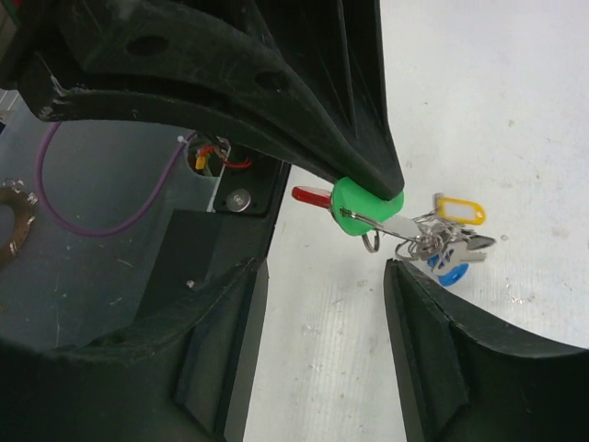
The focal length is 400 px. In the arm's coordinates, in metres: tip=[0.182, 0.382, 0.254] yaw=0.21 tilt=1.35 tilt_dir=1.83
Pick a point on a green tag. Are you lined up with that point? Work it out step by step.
Green tag: pixel (363, 208)
Where the gripper would land if lowered straight down: (385, 361)
Offset right in the image ≈ 0.016 m (measured parallel to the ground, though from here the point appears left of the landing spot)
Offset up in the image ≈ 0.019 m
Image right, in the arm's axes = (cos(yaw), sin(yaw)) = (cos(0.21), sin(0.21)) = (0.978, 0.208)
Image up, in the arm's axes = (-sin(yaw), cos(yaw)) = (-0.208, 0.978)
Move = offset right × image right + offset up × image up = 0.016 × (0.978, 0.208) + 0.019 × (-0.208, 0.978) = (0.012, 0.022) m
New position = tip + move = (0.182, 0.382) + (0.012, 0.022) = (0.194, 0.404) m
Length of the move = √(0.012² + 0.022²) = 0.025 m
Lined up (within 0.02 m)? 0.025 ≥ 0.02, so no
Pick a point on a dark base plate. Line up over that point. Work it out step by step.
Dark base plate: pixel (175, 249)
Where the gripper would land if lowered straight down: (385, 361)
Offset right in the image ≈ -0.236 m
Offset up in the image ≈ 0.130 m
Image right, in the arm's axes = (cos(yaw), sin(yaw)) = (cos(0.21), sin(0.21)) = (0.978, 0.208)
Image up, in the arm's axes = (-sin(yaw), cos(yaw)) = (-0.208, 0.978)
Move = offset right × image right + offset up × image up = -0.236 × (0.978, 0.208) + 0.130 × (-0.208, 0.978) = (-0.258, 0.078) m
New position = tip + move = (0.182, 0.382) + (-0.258, 0.078) = (-0.076, 0.460) m
Length of the move = √((-0.258)² + 0.078²) = 0.270 m
Already lined up (within 0.02 m)? 0.270 ≥ 0.02, so no
